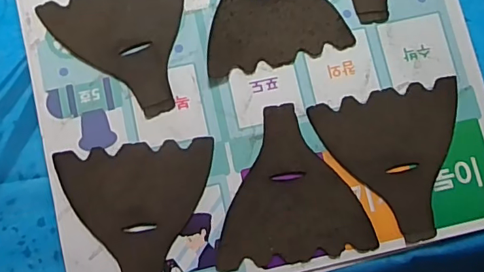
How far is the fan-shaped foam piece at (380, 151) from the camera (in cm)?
41.3
